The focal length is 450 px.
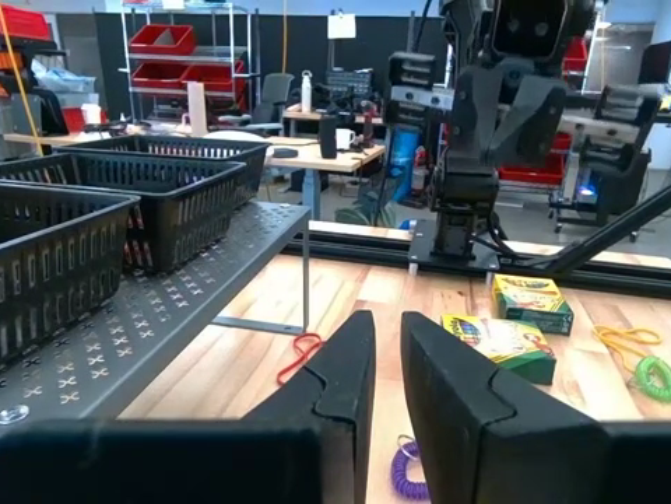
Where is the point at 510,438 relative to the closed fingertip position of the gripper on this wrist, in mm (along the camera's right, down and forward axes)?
(7, 1, -59)

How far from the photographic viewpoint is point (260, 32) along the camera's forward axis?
4018mm

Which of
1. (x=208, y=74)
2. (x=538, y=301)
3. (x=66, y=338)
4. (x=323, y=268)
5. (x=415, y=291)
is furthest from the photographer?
(x=208, y=74)

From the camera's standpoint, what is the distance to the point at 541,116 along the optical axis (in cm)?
29.0

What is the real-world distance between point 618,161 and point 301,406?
323 millimetres

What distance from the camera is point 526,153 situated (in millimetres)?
300

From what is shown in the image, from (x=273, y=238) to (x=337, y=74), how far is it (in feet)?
11.639

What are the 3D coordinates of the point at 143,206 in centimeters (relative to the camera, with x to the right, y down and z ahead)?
(-10.4, -2.5, 24.8)

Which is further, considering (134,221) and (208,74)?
(208,74)

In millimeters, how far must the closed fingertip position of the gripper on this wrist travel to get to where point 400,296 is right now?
468

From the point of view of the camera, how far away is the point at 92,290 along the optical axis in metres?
0.223

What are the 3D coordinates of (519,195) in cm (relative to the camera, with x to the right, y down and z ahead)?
(151.1, -46.5, 367.1)

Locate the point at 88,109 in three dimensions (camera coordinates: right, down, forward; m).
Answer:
(-1.240, -0.714, 2.302)

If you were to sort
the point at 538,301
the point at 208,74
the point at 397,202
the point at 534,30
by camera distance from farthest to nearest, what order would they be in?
the point at 208,74 > the point at 397,202 > the point at 538,301 > the point at 534,30

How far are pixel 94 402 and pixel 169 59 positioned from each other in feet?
13.352

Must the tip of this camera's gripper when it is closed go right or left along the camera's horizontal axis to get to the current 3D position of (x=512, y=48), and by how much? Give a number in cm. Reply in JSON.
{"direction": "right", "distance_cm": 11.3}

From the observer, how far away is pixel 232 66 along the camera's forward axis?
3.647 m

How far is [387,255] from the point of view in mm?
663

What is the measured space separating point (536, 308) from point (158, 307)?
1.321 feet

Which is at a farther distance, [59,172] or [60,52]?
[60,52]

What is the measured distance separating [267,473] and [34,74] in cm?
283.9

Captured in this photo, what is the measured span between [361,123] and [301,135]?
2.142 feet

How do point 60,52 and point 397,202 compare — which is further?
point 397,202

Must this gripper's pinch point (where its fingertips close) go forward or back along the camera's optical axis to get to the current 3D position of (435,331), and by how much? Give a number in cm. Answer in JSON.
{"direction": "back", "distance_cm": 1.9}

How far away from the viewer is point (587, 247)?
0.590 meters

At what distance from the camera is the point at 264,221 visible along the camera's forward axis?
389 mm

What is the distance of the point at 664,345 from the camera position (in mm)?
475
